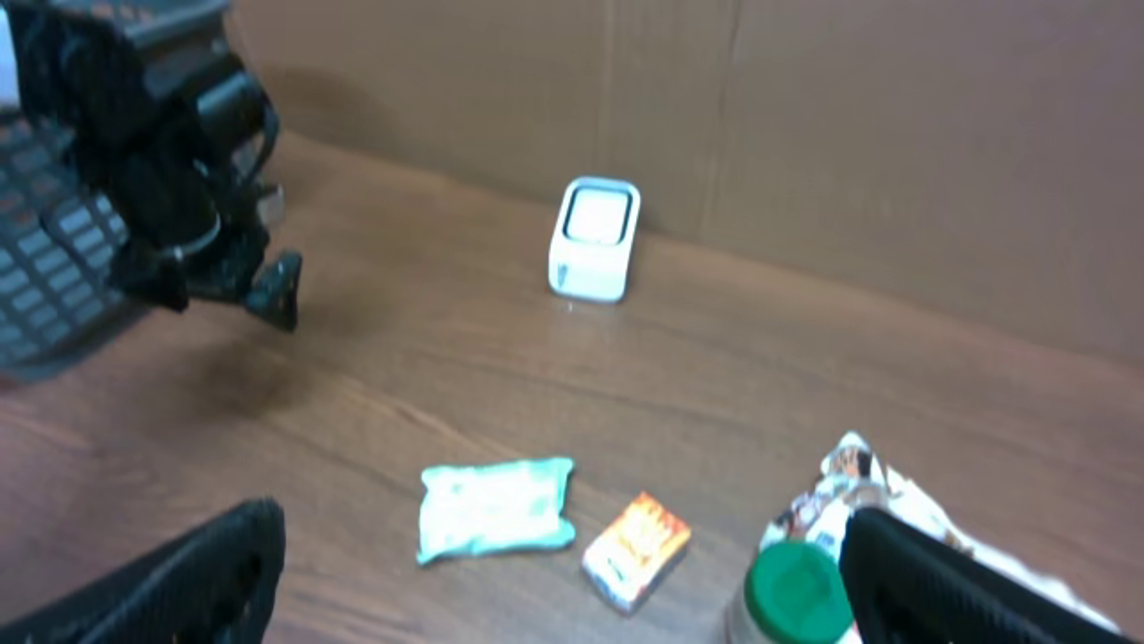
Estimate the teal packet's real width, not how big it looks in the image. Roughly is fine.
7 cm
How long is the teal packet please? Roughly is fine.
12 cm
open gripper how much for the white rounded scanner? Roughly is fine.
9 cm
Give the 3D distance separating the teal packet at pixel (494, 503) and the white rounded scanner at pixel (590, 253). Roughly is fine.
29 cm
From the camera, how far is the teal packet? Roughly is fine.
48 cm
